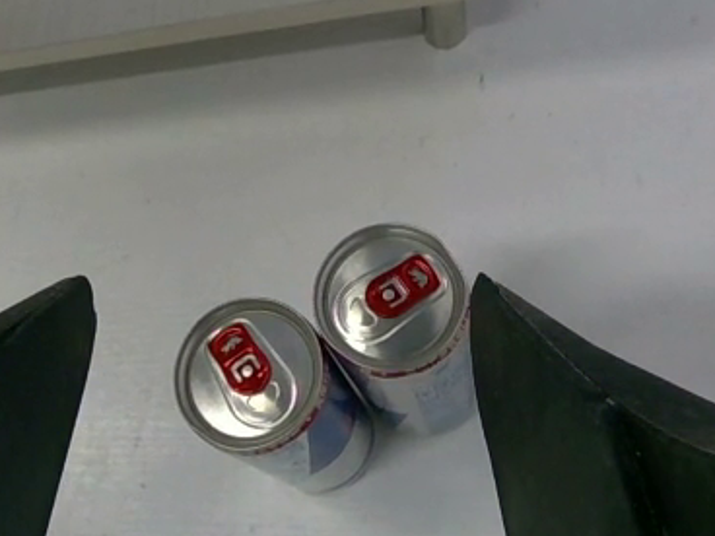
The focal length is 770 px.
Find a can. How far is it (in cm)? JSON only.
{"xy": [265, 393], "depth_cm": 25.0}
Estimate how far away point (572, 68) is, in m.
0.43
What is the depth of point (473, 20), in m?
0.45
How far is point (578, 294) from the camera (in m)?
0.37
